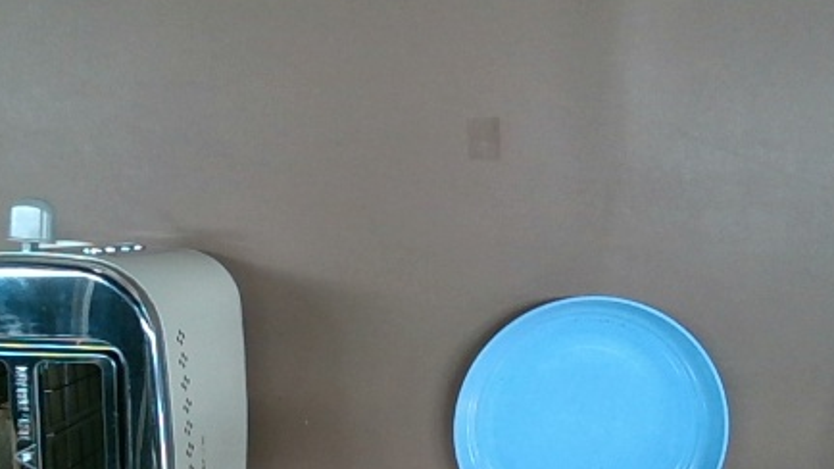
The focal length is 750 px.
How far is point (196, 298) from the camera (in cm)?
46.2
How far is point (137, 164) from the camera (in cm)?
55.6
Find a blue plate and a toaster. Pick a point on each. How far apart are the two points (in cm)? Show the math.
Blue plate: at (592, 404), depth: about 55.6 cm
Toaster: at (110, 346), depth: about 38.7 cm
Gap in the image plane: about 30.0 cm
Depth gap = 55.6 - 38.7 = 16.9 cm
Total distance = sqrt(gap in the image plane^2 + depth gap^2) = sqrt(30.0^2 + 16.9^2) = 34.4 cm
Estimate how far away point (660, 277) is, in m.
0.548
